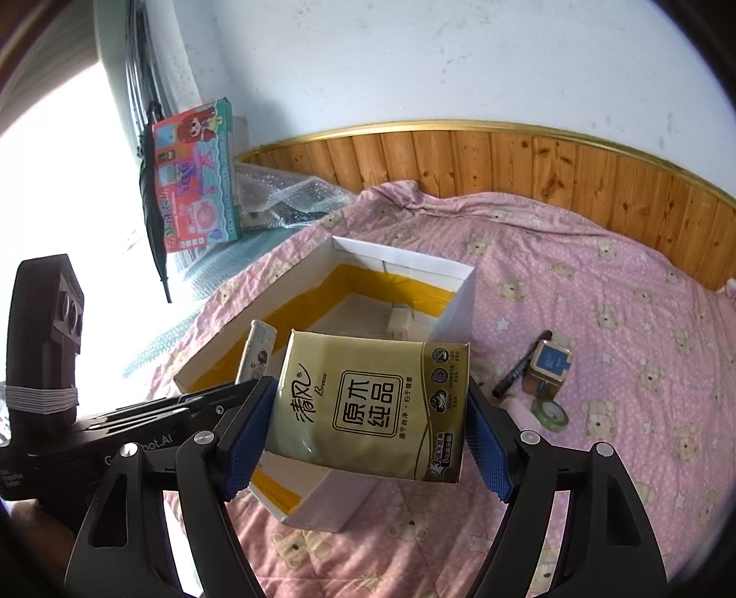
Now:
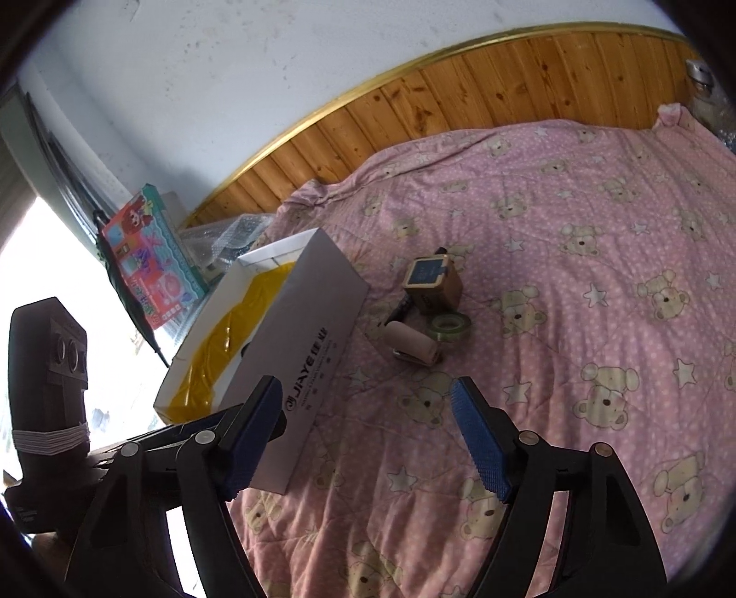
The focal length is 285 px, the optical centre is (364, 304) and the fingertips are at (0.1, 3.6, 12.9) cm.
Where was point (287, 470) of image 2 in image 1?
[347, 510]
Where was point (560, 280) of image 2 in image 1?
[631, 404]
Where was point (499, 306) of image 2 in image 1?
[587, 410]
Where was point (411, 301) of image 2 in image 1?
[519, 375]
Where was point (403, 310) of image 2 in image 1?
[511, 381]
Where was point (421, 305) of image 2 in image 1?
[530, 384]
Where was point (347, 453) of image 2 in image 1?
[437, 512]
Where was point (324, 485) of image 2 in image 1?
[396, 534]
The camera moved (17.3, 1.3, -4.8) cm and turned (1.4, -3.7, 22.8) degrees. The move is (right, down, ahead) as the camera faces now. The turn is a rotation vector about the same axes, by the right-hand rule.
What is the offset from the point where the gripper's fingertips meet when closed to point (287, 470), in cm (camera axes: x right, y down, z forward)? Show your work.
Same point in image 1: (347, 510)
Lens distortion: too large to triangulate
Depth by eye ≈ 27.4 cm
Right of the camera ≈ -8.6 cm
Down from the camera ≈ 18.8 cm
From the fingertips = (right, down, depth) - fingertips = (-8.6, 18.8, 27.4) - (0.1, 3.6, 12.9) = (-8.7, 15.2, 14.5) cm
Is that point where the fingertips would close? no
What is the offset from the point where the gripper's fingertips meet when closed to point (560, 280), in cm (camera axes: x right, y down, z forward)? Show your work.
Same point in image 1: (631, 404)
Lens distortion: too large to triangulate
Depth by eye ≈ 24.6 cm
Right of the camera ≈ 20.7 cm
Down from the camera ≈ -2.6 cm
From the fingertips = (right, down, depth) - fingertips = (20.7, -2.6, 24.6) - (0.1, 3.6, 12.9) = (20.6, -6.2, 11.7) cm
Is that point where the fingertips would close? no
